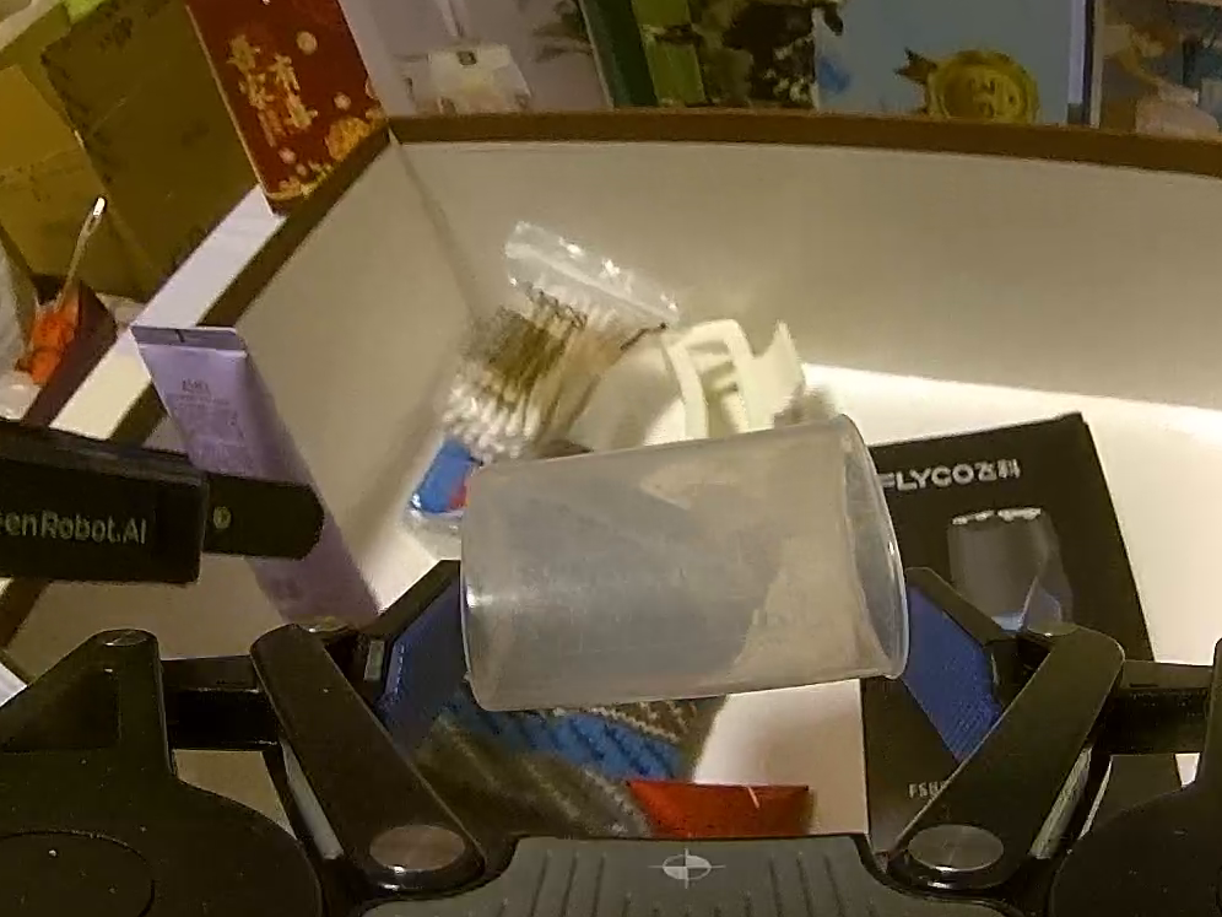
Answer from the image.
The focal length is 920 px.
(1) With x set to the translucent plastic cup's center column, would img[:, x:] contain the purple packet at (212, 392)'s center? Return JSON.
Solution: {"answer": "no"}
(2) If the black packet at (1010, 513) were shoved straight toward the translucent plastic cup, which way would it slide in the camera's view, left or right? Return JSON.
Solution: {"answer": "left"}
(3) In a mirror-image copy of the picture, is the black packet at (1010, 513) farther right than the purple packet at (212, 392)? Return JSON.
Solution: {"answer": "no"}
